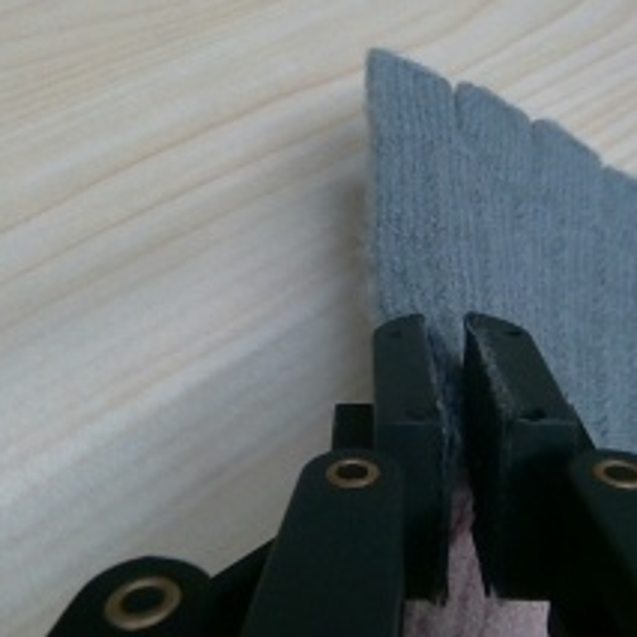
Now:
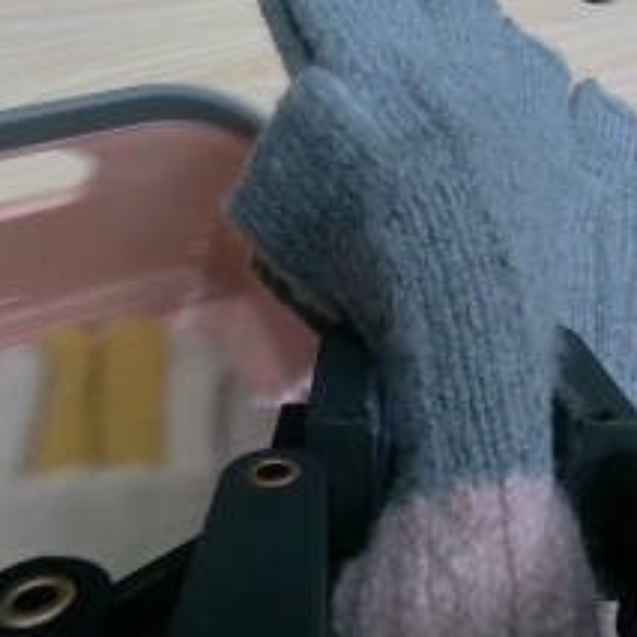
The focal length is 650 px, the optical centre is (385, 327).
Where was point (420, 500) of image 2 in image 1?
moved
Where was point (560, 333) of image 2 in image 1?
moved
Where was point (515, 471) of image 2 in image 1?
moved
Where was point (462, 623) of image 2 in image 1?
moved
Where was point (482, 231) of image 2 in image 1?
moved
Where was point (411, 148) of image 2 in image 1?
moved
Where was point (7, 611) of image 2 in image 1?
on the gripper
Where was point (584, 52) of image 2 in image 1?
out of view
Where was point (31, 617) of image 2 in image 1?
on the gripper
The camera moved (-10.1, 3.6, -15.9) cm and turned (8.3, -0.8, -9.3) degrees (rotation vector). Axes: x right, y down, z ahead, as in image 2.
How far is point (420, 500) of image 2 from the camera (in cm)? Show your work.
In image 1: it moved, so can't triangulate
Estimated depth ~ 8.0 cm
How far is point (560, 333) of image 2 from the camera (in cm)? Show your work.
In image 1: it moved, so can't triangulate
Estimated depth ~ 9.8 cm
